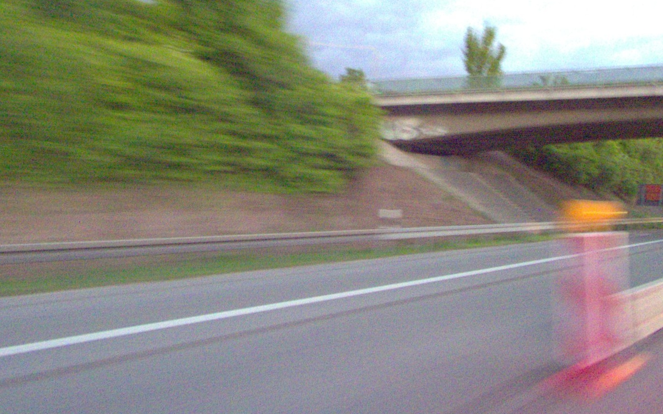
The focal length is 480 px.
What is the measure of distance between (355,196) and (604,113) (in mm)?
15862

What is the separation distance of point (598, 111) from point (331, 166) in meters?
15.8

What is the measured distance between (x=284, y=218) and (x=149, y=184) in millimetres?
4635

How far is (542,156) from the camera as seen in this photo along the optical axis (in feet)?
140

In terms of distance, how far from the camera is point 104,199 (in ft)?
45.1

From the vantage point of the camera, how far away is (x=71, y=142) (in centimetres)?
1366

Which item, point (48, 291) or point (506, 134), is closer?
point (48, 291)

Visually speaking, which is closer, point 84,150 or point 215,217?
point 84,150

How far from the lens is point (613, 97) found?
993 inches

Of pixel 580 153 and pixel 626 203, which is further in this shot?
pixel 626 203

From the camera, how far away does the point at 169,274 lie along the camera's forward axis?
30.9ft

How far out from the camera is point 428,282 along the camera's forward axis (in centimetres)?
917

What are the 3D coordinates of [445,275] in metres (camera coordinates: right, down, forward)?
(2.44, 1.41, 10.15)

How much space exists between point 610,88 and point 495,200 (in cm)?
836

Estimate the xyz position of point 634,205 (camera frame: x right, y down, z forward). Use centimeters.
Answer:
(3084, -18, 4818)

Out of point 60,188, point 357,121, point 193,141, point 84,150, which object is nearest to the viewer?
point 84,150

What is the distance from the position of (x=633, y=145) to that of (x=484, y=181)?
1868 inches

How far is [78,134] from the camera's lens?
1490 cm

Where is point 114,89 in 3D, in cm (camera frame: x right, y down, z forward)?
(-655, -342, 1439)

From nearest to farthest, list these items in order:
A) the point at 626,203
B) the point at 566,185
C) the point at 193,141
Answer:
1. the point at 193,141
2. the point at 566,185
3. the point at 626,203

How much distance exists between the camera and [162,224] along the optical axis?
13916 millimetres

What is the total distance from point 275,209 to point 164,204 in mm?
4019

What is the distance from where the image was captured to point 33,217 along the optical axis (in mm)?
12113
